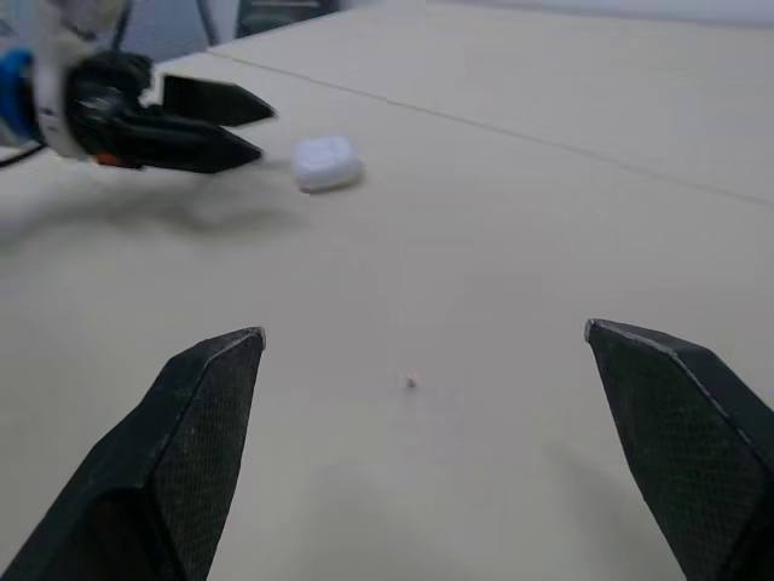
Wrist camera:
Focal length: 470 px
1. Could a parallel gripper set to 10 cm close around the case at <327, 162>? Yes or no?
Yes
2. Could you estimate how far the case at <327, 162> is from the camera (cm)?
About 31.1 cm
